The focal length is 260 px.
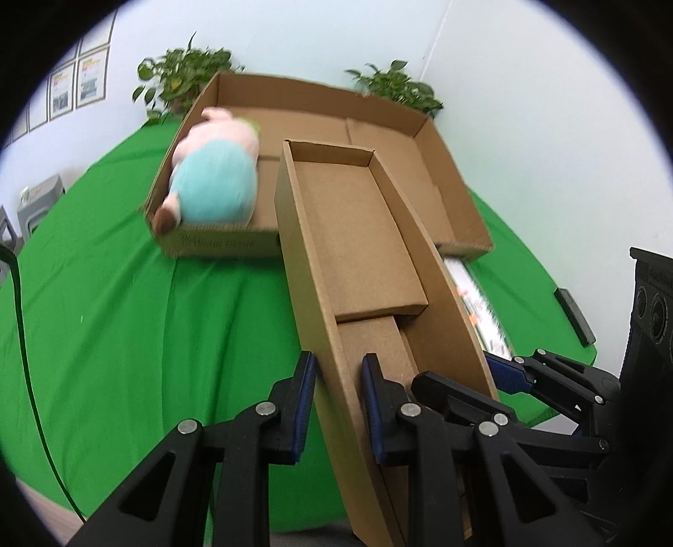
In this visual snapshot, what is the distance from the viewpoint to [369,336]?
0.138 metres

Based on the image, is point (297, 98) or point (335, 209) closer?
point (335, 209)

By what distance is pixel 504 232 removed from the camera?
0.602 m

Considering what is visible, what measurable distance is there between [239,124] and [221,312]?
223 millimetres

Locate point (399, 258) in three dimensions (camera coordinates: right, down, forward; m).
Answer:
(0.038, -0.020, 0.160)

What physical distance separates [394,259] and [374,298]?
0.110 ft

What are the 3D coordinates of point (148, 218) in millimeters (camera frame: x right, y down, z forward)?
(-176, -68, 185)

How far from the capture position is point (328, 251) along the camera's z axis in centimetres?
14.9

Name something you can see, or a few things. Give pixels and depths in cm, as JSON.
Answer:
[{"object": "narrow box", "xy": [358, 253], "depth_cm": 15.4}, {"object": "plush toy", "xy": [215, 185], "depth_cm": 19.9}, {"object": "large tray", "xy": [446, 189], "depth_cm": 44.6}]

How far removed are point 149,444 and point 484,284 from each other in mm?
486

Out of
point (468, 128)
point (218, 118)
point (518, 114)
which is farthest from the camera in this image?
point (468, 128)

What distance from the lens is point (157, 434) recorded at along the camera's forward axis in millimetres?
147

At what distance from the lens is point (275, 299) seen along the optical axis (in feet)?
0.866

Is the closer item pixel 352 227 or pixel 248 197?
pixel 352 227

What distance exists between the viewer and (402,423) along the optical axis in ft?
0.220

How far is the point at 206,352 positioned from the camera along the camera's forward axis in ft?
0.674

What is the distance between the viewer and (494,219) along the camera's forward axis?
64.4 cm

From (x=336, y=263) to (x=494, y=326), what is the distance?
0.230 m
